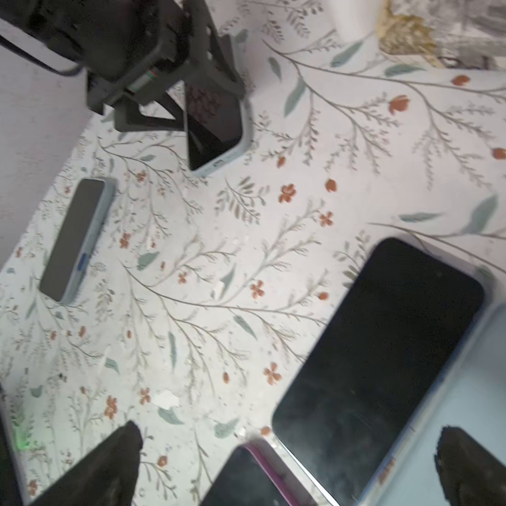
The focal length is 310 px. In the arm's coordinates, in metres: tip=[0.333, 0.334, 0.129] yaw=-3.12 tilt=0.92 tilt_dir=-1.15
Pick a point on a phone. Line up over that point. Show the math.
Phone: pixel (373, 369)
Where the gripper would land: (373, 422)
Offset right in the image ≈ 0.003 m
Offset up in the image ≈ 0.028 m
Image right, in the arm's axes = (cos(yaw), sin(yaw)) = (cos(-3.12), sin(-3.12)) = (-1.000, -0.022)
Image up, in the arm's axes = (-sin(yaw), cos(yaw)) = (0.022, -1.000)
Move = offset right × image right + offset up × image up = 0.003 × (-1.000, -0.022) + 0.028 × (0.022, -1.000) = (-0.002, -0.028) m
Goal = tip + move = (0.333, 0.334) + (-0.002, -0.028) = (0.331, 0.306) m
Distance to move = √((-0.002)² + (-0.028)²) = 0.028 m
Lined up before moving (within 0.02 m)? 0.028 ≥ 0.02, so no
